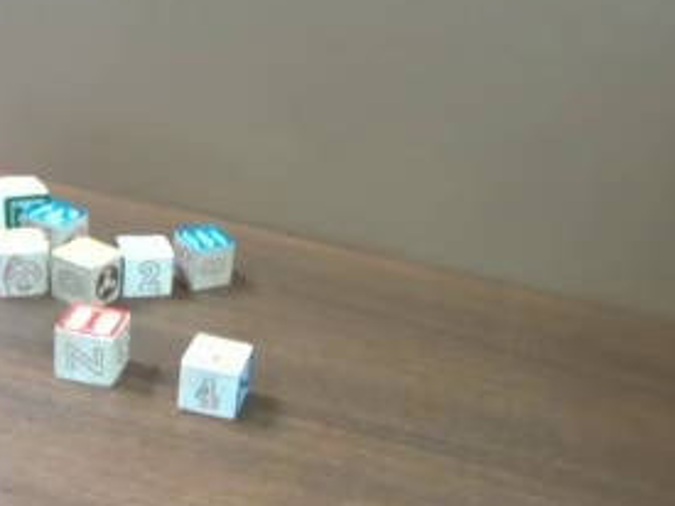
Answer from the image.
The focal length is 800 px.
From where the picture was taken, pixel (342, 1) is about 0.569 m away.
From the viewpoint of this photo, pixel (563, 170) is 0.588 m away.
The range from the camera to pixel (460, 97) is 0.580 m.
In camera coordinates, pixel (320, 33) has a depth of 0.579 m.
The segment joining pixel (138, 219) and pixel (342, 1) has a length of 0.221 m.
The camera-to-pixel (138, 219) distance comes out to 0.618 m.
